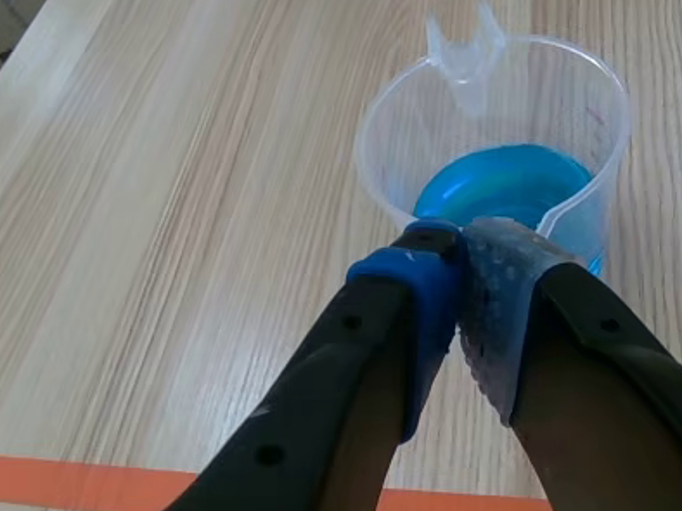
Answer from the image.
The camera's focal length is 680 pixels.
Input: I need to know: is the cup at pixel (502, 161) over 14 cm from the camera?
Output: Yes
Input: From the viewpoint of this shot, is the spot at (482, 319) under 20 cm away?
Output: Yes
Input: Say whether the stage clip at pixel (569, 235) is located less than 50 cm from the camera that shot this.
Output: Not in this picture
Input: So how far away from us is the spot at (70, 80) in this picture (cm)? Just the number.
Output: 50.4
